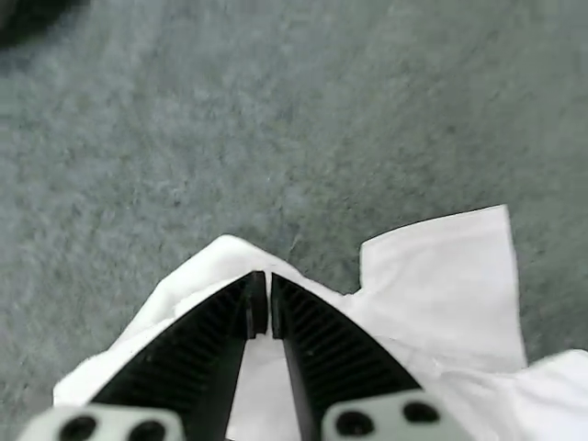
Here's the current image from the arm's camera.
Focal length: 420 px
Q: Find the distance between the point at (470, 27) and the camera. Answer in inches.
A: 11.2 in
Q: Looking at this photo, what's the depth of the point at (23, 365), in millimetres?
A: 251 mm
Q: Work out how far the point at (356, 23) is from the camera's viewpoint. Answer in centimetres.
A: 27.1 cm
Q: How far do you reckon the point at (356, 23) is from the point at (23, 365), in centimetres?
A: 29.6 cm
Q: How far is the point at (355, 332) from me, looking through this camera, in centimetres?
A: 10.1 cm
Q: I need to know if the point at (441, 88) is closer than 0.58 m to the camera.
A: yes
